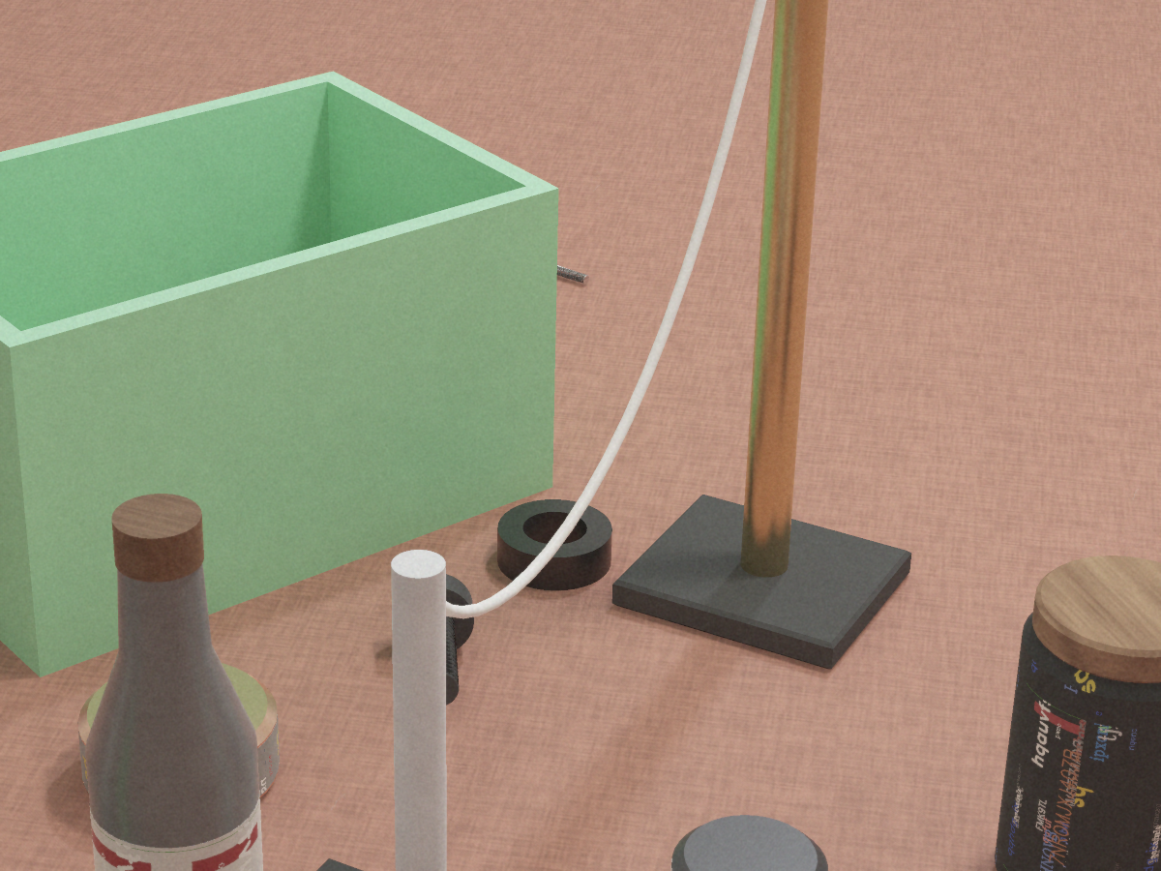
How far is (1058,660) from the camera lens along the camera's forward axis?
1002 millimetres

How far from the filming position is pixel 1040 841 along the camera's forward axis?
3.391 feet

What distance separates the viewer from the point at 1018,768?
103.6 cm

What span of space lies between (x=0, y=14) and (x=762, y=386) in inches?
38.91

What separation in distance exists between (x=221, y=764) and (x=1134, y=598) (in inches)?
14.41

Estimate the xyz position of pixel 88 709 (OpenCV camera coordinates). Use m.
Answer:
(-0.211, 0.118, 1.108)

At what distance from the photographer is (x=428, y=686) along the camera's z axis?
942 millimetres

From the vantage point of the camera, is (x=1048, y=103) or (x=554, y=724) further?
(x=1048, y=103)

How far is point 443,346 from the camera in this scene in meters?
1.269

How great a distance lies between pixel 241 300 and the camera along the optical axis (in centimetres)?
117.9

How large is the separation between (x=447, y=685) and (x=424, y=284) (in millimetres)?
207

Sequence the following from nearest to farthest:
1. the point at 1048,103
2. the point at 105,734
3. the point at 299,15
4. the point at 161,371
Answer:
1. the point at 105,734
2. the point at 161,371
3. the point at 1048,103
4. the point at 299,15

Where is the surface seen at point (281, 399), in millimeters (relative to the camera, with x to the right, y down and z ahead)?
(-141, -17, 1217)

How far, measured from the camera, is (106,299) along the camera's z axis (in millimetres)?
1363

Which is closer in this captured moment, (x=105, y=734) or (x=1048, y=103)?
(x=105, y=734)

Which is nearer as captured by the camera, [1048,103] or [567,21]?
[1048,103]

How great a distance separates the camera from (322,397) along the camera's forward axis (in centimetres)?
123.3

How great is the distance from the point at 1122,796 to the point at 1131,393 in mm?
499

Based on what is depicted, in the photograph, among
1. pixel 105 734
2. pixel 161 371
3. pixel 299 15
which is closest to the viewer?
pixel 105 734

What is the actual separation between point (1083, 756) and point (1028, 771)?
0.031m

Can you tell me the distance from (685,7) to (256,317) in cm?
92.2

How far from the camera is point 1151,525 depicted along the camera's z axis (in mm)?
1336

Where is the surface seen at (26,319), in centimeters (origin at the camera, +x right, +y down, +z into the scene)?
(-28.7, -6.0, 133.7)
